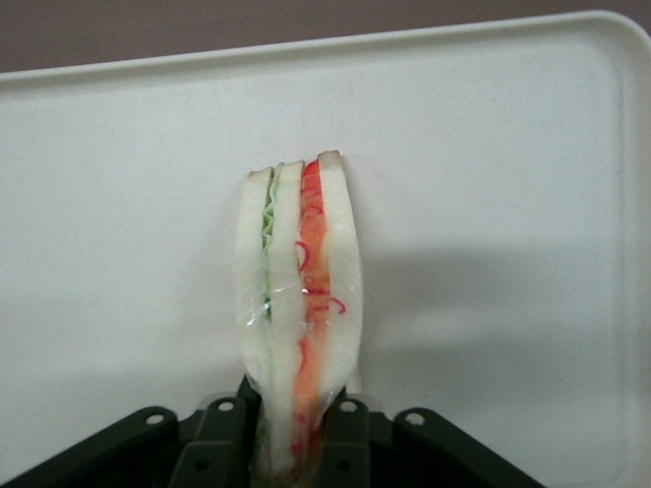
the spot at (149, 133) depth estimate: 199 mm
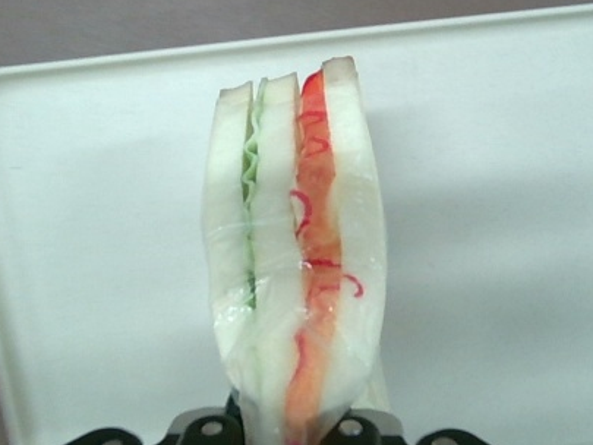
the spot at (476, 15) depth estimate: 285 mm
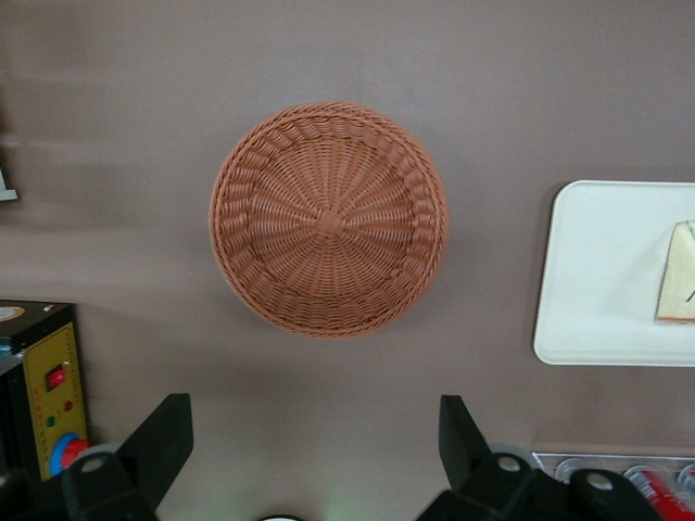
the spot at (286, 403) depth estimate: 643 mm
